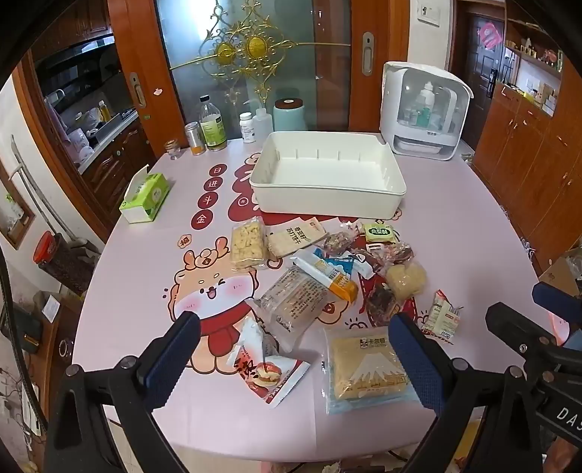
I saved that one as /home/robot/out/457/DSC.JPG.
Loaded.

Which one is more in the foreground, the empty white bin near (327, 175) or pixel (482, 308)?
pixel (482, 308)

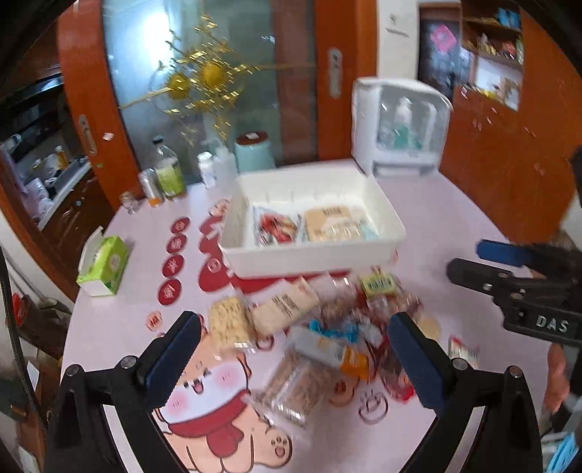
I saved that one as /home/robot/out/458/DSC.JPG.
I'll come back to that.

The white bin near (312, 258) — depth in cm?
38

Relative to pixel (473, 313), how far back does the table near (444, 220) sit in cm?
19

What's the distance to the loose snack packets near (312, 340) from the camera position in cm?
29

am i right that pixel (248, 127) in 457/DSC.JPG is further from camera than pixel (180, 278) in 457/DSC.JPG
Yes.

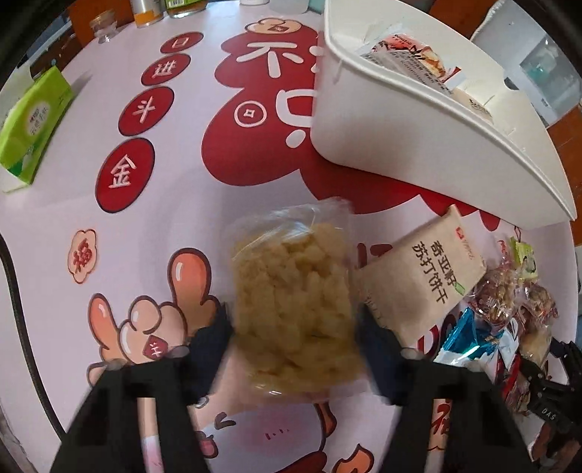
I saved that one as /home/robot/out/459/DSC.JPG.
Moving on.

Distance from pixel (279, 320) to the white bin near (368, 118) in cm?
11

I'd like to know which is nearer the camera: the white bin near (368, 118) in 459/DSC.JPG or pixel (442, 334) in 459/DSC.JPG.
white bin near (368, 118) in 459/DSC.JPG

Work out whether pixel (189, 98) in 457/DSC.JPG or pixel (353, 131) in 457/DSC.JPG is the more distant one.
pixel (353, 131) in 457/DSC.JPG

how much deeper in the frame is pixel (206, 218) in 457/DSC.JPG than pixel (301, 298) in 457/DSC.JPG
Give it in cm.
19

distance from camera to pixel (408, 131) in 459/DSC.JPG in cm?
10

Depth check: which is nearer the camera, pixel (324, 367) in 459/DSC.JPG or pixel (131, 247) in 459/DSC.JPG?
pixel (324, 367) in 459/DSC.JPG

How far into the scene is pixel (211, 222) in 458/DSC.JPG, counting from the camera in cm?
55

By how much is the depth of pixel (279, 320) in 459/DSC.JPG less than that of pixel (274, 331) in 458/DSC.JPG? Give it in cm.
23

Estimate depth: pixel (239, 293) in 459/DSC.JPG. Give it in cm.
10

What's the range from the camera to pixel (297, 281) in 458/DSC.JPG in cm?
40

